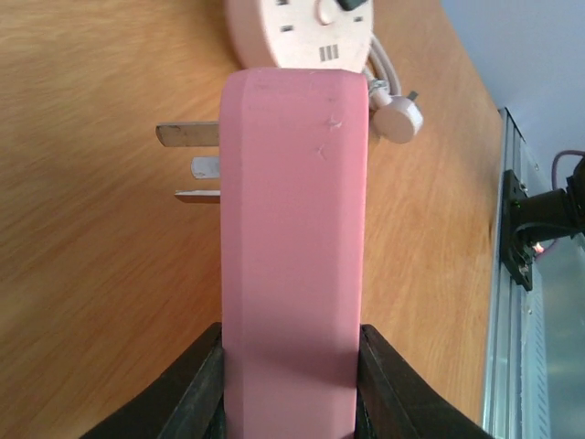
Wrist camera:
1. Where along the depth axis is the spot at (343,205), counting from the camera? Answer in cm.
Approximately 7.0 centimeters.
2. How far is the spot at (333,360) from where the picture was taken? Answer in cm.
Approximately 7.5 centimeters.
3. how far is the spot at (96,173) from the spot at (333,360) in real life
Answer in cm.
Approximately 12.0 centimeters.
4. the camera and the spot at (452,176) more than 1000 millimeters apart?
Nope.
